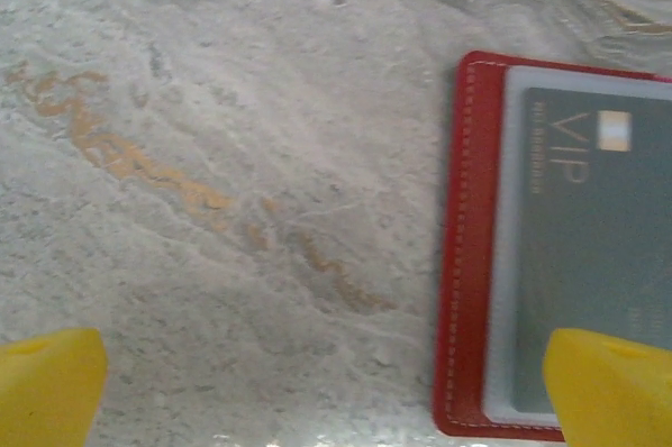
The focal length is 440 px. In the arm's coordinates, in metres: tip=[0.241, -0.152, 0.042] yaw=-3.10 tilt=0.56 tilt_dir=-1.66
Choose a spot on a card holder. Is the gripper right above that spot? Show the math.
Card holder: pixel (463, 398)
Where the gripper would land: (315, 326)
Offset right in the picture ≈ 0.038 m
Offset up in the picture ≈ -0.018 m
Picture right, in the arm's axes = (cos(yaw), sin(yaw)) = (cos(-3.10), sin(-3.10)) = (-0.999, -0.042)
Picture up, in the arm's axes = (-sin(yaw), cos(yaw)) = (0.042, -0.999)
Move = offset right * picture right + offset up * picture up = 0.038 * (-0.999, -0.042) + (-0.018) * (0.042, -0.999) = (-0.039, 0.016) m
Target = tip + move = (0.241, -0.152) + (-0.039, 0.016) = (0.202, -0.136) m
Distance to move = sqrt((-0.039)^2 + 0.016^2) = 0.042 m
Lined up (within 0.02 m)? 0.042 >= 0.02, so no
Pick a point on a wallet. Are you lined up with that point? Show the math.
Wallet: pixel (557, 240)
Where the gripper would land: (315, 326)
Offset right in the picture ≈ 0.065 m
Offset up in the picture ≈ 0.023 m
Picture right, in the arm's axes = (cos(yaw), sin(yaw)) = (cos(-3.10), sin(-3.10)) = (-0.999, -0.042)
Picture up, in the arm's axes = (-sin(yaw), cos(yaw)) = (0.042, -0.999)
Move = offset right * picture right + offset up * picture up = 0.065 * (-0.999, -0.042) + 0.023 * (0.042, -0.999) = (-0.064, -0.026) m
Target = tip + move = (0.241, -0.152) + (-0.064, -0.026) = (0.177, -0.178) m
Distance to move = sqrt((-0.064)^2 + (-0.026)^2) = 0.069 m
Lined up (within 0.02 m)? 0.069 >= 0.02, so no
